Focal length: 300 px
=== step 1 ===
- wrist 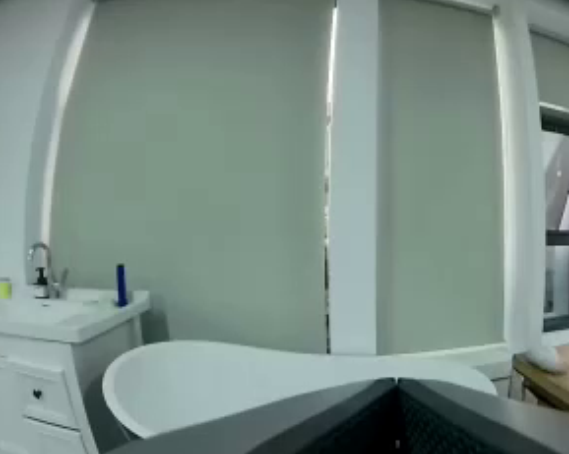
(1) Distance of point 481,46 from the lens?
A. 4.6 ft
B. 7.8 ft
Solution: A. 4.6 ft
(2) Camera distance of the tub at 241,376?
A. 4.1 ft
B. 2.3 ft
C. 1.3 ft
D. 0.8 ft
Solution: A. 4.1 ft
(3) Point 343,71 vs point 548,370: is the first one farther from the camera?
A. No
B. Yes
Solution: B. Yes
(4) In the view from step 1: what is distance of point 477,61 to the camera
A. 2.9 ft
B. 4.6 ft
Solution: B. 4.6 ft
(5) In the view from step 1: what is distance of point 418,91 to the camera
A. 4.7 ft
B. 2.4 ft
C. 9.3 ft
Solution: A. 4.7 ft
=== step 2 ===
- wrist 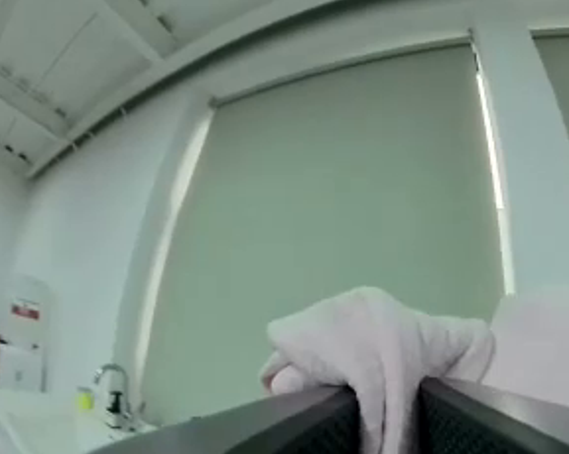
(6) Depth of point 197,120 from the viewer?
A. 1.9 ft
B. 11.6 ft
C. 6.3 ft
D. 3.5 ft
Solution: C. 6.3 ft
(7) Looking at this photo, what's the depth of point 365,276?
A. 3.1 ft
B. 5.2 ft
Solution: A. 3.1 ft
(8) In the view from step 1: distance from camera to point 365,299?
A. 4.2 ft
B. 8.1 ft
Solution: A. 4.2 ft
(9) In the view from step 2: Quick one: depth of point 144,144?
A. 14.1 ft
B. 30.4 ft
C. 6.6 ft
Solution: C. 6.6 ft
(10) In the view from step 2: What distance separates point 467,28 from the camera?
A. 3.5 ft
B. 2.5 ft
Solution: A. 3.5 ft
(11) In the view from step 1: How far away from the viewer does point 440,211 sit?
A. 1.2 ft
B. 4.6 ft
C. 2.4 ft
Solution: B. 4.6 ft
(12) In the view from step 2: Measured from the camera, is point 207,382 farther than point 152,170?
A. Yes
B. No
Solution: B. No
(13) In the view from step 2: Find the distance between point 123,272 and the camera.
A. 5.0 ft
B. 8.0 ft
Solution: A. 5.0 ft
